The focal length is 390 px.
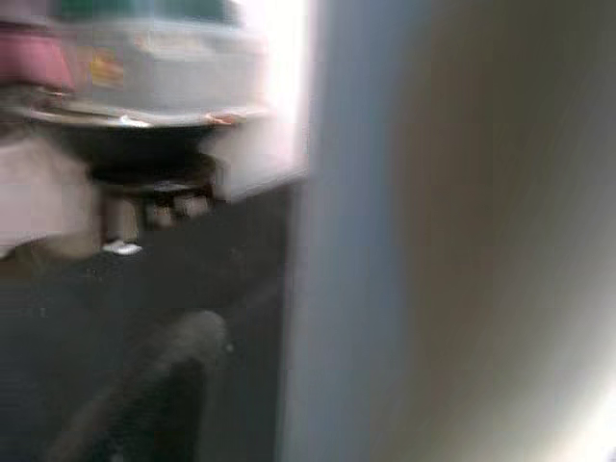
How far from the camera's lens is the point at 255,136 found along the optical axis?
82.5 cm

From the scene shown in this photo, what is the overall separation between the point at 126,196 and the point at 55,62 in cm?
34.2

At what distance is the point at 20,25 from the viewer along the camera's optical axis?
0.818 m

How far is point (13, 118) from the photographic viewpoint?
786 millimetres

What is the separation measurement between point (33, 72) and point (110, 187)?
359mm

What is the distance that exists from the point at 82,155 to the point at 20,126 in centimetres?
18.1

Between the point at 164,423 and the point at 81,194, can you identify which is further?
the point at 81,194

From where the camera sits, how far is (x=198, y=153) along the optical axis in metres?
0.792

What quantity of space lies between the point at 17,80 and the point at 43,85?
56 millimetres

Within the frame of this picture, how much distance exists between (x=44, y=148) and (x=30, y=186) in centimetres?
9.4

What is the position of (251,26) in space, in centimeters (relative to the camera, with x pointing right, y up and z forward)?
(-10.7, 37.8, 73.1)

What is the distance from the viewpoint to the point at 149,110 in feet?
2.248

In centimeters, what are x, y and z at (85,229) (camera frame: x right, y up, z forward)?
(-49.9, -0.7, 86.6)

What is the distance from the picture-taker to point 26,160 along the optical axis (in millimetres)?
816

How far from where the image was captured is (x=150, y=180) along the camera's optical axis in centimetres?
75.3

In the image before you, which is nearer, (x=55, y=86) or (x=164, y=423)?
(x=164, y=423)

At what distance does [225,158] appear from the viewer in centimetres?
89.2

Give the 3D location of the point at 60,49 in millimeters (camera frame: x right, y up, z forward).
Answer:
(-490, 350, 765)

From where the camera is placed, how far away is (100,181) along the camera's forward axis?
744 mm

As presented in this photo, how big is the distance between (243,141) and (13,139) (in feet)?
1.551
